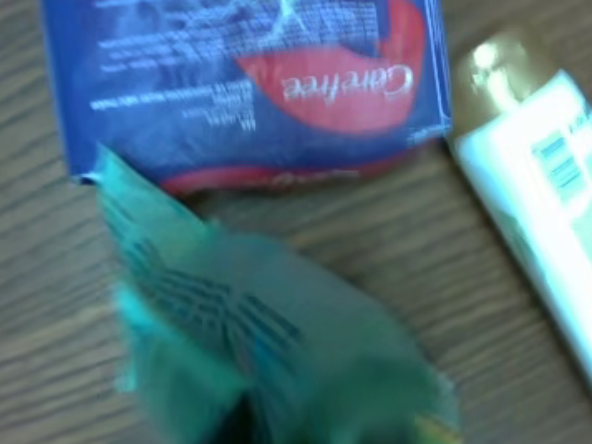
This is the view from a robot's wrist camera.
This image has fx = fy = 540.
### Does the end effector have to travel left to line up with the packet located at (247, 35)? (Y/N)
Y

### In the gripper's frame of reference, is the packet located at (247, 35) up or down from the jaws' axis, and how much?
up by 5.5 centimetres

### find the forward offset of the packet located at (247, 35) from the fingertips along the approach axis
9.7 centimetres

